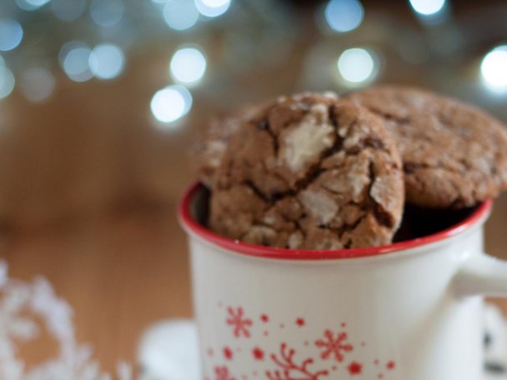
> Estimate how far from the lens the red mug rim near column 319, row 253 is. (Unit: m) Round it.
About 0.39m.
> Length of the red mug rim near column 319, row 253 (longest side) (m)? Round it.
I'd say 0.08m.
